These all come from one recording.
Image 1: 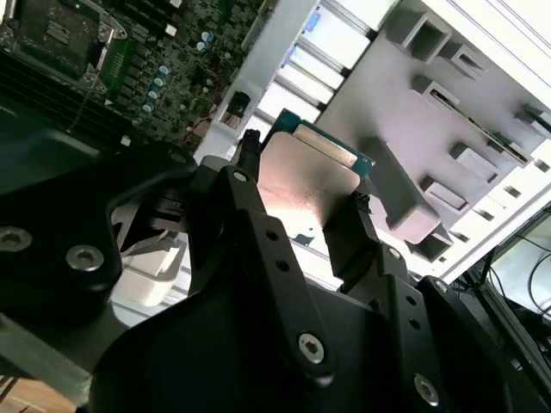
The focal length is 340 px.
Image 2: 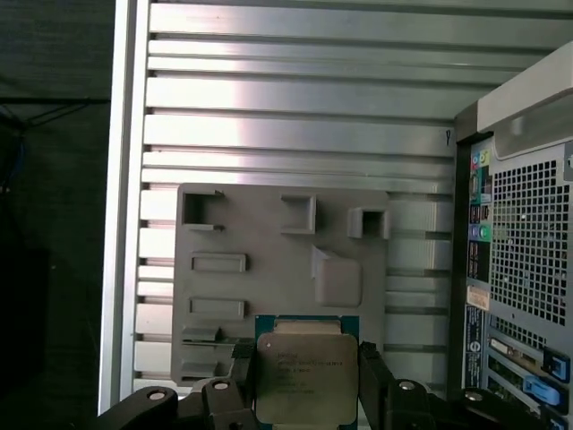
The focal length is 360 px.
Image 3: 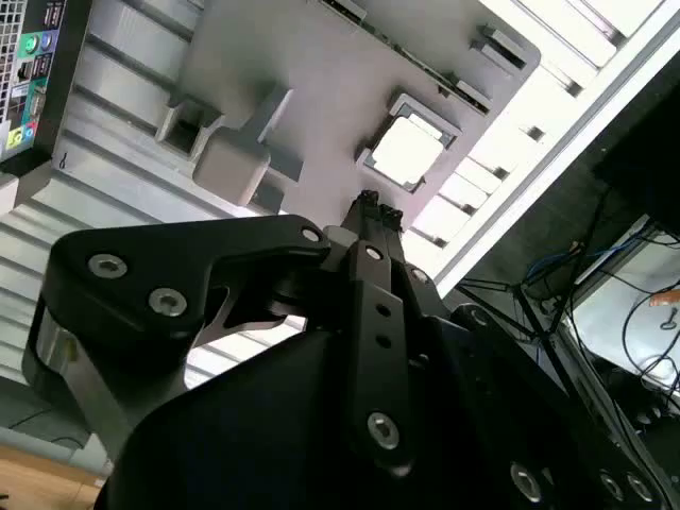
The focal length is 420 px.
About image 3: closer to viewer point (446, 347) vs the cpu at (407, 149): point (446, 347)
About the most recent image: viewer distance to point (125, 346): 6.9 cm
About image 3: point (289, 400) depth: 7.0 cm
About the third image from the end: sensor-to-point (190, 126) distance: 33.9 cm
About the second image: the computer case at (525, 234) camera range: 26.9 cm
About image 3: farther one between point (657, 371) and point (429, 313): point (657, 371)
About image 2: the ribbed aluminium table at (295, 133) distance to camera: 37.3 cm
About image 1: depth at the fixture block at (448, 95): 31.2 cm
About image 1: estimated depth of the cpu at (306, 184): 14.3 cm
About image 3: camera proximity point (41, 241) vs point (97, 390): point (97, 390)
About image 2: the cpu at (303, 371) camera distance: 14.8 cm
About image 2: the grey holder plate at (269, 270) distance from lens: 36.5 cm
